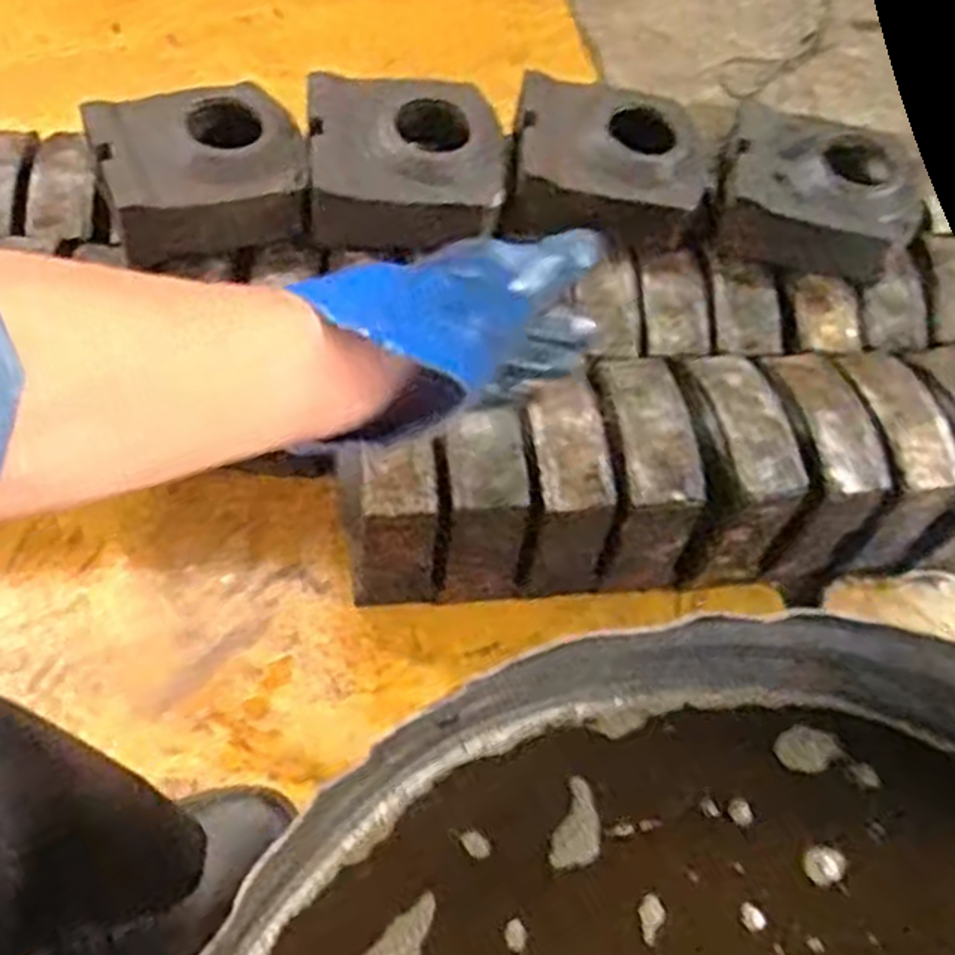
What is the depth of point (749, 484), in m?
0.89
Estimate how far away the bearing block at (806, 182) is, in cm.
101.5
